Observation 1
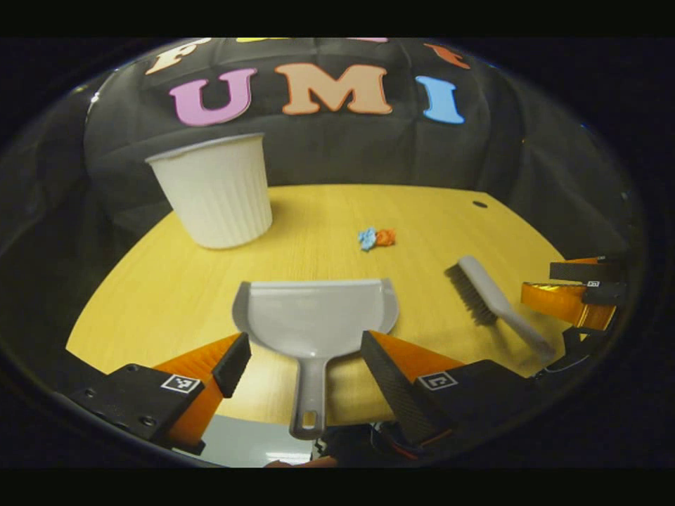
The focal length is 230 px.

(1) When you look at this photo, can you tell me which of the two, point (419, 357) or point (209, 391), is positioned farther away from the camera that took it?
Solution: point (419, 357)
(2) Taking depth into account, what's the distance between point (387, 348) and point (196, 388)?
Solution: around 10.1 centimetres
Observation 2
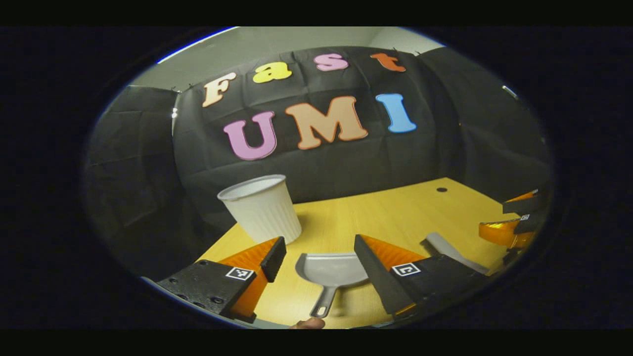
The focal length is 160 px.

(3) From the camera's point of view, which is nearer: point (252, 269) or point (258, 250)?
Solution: point (252, 269)
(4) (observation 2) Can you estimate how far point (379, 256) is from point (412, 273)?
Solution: around 3.4 centimetres
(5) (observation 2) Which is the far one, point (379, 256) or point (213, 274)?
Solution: point (379, 256)
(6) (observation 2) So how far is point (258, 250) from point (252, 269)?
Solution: around 3.1 centimetres
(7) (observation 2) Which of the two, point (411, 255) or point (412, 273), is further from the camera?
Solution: point (411, 255)
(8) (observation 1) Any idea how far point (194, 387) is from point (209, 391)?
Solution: around 1.6 centimetres
